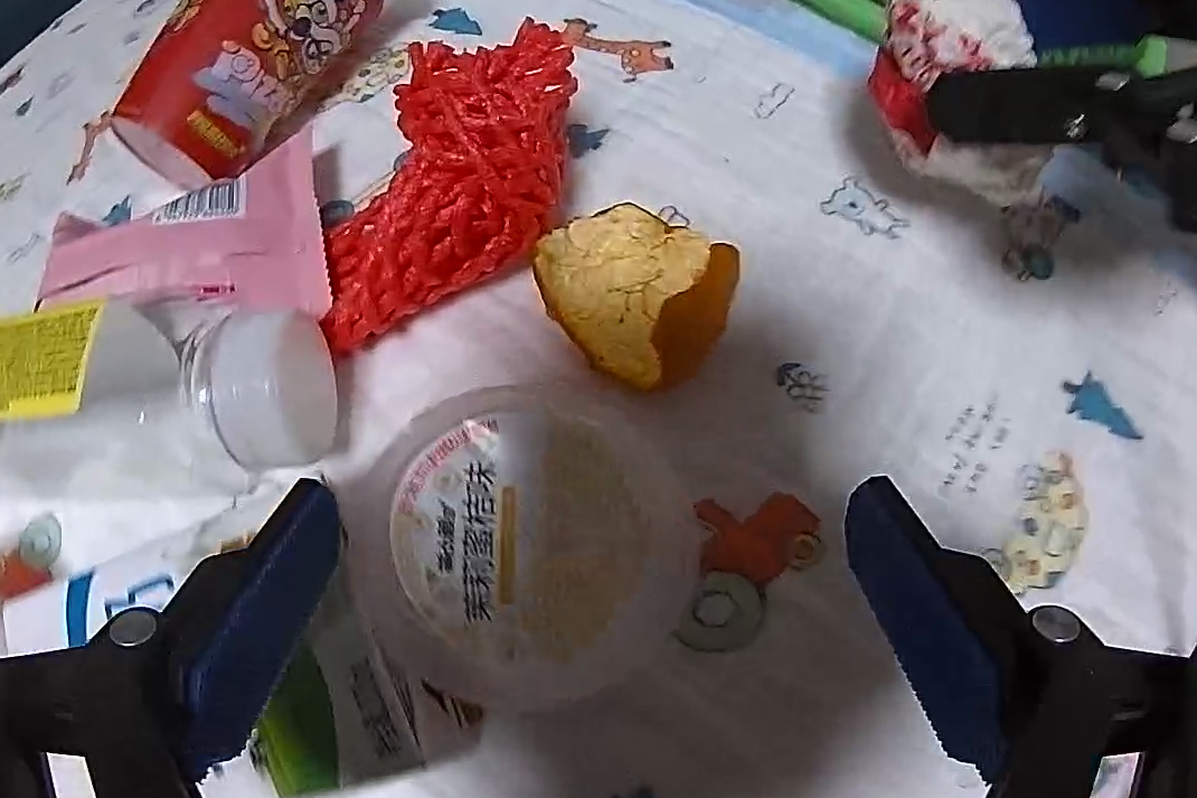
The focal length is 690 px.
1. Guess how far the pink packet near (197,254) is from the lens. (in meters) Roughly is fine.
Estimated at 0.18 m.
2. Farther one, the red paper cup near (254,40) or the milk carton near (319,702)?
The farther one is the red paper cup.
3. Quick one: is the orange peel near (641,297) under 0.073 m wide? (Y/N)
Y
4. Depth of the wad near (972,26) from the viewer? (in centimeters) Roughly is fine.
Close to 15 cm.
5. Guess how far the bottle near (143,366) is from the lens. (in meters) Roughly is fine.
That's 0.14 m.
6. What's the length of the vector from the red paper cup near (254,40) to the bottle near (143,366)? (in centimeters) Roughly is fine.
It comes to 13 cm.
